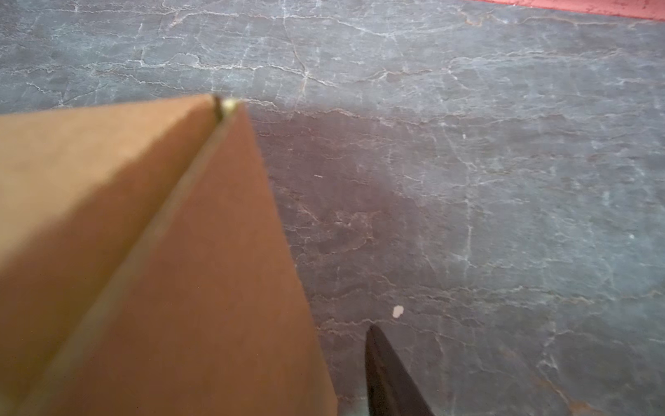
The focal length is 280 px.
In this image, the depth of the spot at (336, 75) is roughly 23.9 centimetres.
The direct distance between the spot at (368, 97) and the spot at (336, 75) works out to 3.7 centimetres.
As far as I can tell, the spot at (368, 97) is 22.9 centimetres from the camera.
